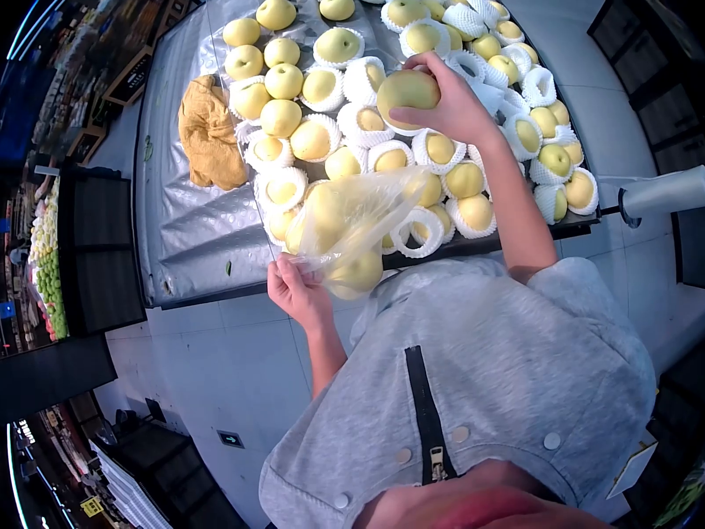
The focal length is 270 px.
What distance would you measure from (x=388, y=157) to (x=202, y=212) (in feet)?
1.776

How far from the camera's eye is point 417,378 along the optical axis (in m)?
0.239

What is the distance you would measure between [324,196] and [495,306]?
32.1 cm

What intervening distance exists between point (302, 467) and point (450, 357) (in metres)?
0.189

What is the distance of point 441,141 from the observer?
482 mm

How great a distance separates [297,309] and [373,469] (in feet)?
0.714

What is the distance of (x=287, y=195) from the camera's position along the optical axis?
54.8cm

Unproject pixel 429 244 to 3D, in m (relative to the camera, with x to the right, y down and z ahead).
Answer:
(0.144, -0.038, 0.493)

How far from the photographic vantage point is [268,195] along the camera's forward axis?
1.829 ft

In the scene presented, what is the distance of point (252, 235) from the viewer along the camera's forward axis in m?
0.708

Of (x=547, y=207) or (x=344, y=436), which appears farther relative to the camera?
(x=547, y=207)

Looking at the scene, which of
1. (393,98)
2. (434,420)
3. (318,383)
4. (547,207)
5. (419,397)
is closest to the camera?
(434,420)

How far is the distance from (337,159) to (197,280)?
60.9cm

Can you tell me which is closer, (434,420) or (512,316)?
(434,420)

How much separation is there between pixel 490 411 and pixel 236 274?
73.9 centimetres

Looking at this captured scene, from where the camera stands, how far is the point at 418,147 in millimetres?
488

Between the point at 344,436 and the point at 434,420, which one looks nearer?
the point at 434,420

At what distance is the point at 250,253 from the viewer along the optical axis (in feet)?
2.410

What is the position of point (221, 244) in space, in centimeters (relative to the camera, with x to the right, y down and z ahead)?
(-39.6, -6.2, 75.2)

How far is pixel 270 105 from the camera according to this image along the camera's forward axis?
449mm

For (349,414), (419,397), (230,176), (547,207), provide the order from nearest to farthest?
(419,397) < (349,414) < (547,207) < (230,176)

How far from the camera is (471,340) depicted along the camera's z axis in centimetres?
25.6

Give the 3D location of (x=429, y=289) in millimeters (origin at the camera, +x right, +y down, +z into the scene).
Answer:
(119, 37, 408)
